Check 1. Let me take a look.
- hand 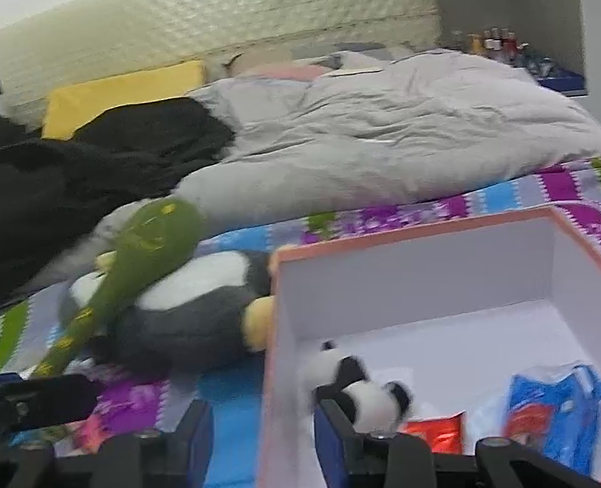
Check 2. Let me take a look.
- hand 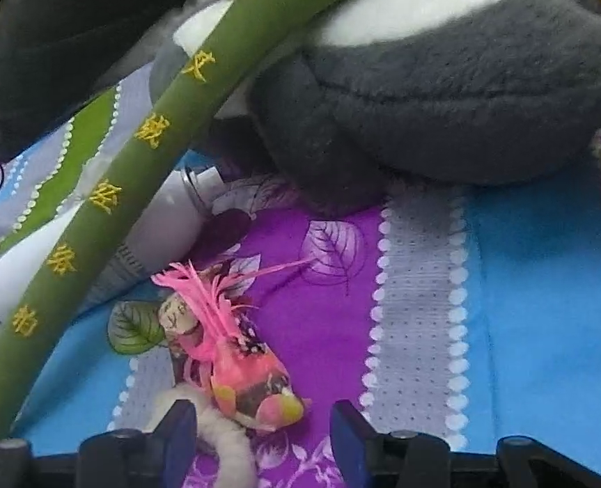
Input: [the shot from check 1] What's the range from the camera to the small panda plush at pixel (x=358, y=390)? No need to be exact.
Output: 416 mm.
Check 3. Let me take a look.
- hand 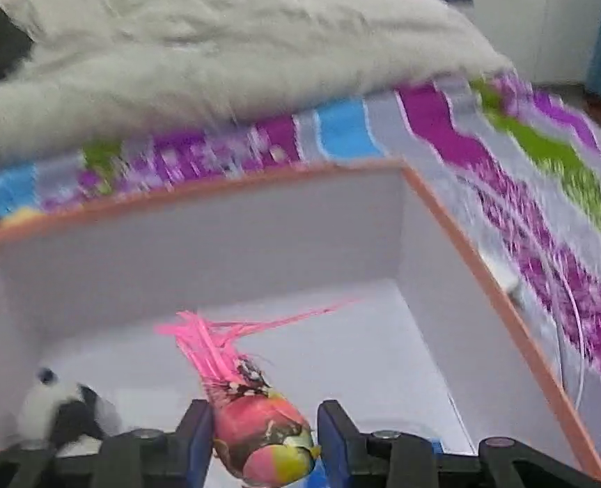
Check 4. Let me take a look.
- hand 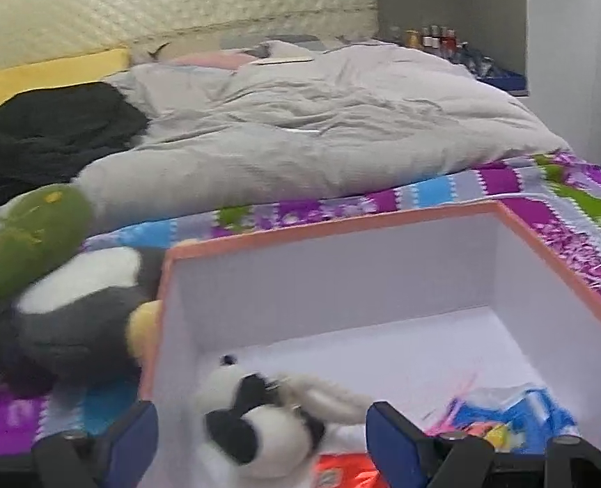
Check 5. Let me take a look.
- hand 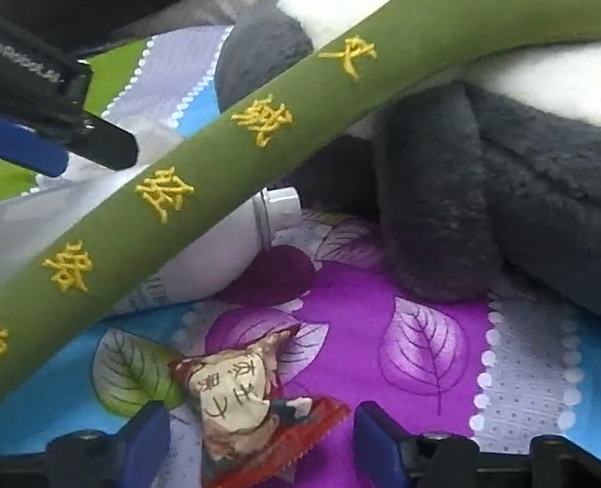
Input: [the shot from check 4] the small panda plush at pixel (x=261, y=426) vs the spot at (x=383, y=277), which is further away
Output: The spot at (x=383, y=277).
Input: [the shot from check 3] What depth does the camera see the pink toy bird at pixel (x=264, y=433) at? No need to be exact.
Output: 145 mm.
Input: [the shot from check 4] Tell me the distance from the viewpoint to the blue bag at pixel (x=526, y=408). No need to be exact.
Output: 315 mm.
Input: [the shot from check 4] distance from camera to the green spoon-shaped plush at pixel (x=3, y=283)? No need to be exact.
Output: 435 mm.
